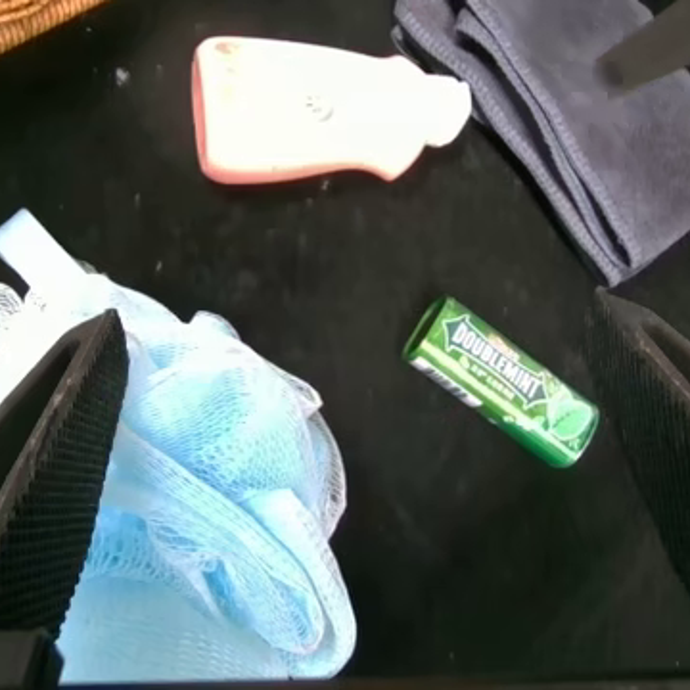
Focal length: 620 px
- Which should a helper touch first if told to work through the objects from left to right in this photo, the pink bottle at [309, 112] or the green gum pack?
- the pink bottle
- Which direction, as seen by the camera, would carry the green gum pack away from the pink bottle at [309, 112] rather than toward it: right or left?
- right
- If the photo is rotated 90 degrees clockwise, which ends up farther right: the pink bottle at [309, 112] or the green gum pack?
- the pink bottle
